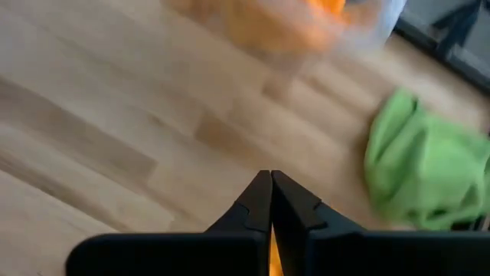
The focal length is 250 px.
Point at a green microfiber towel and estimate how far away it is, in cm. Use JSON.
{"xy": [427, 165], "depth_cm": 28.6}
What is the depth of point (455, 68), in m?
0.36
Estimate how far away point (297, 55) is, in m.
0.33
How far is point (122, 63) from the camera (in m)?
0.29
